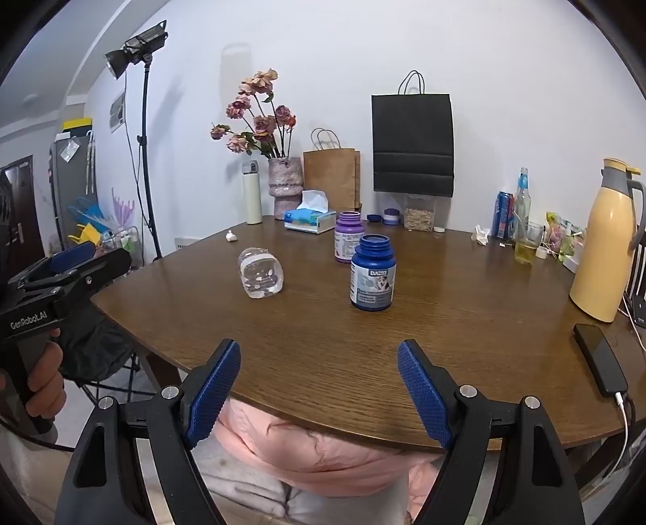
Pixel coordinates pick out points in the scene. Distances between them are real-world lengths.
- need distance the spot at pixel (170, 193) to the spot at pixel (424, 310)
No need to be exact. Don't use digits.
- one hundred fifty-two centimetres
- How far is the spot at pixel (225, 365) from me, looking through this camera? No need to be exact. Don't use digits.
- nine centimetres
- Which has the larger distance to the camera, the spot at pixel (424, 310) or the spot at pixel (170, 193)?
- the spot at pixel (170, 193)
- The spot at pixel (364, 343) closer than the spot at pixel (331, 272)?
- yes
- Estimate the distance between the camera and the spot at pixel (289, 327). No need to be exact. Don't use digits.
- thirty-two centimetres
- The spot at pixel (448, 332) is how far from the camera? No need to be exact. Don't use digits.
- twenty-nine centimetres
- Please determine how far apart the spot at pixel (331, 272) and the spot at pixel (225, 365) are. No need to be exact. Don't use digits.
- thirty-nine centimetres
